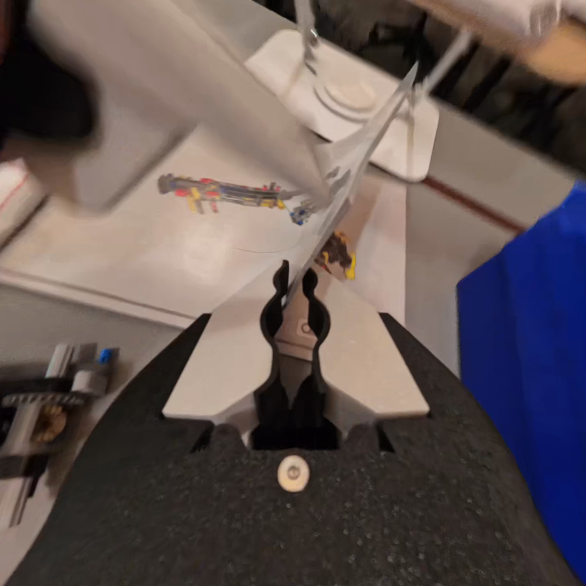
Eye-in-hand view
[INFO] viewer distance to the point at (x=567, y=519): 11.4 cm
[INFO] more remote of the point at (x=405, y=42) and the point at (x=556, y=355): the point at (x=405, y=42)
[INFO] lens-to-point at (x=445, y=308) distance: 22.4 cm
[INFO] Euclidean the point at (x=405, y=42)–the point at (x=205, y=108): 235.6 cm
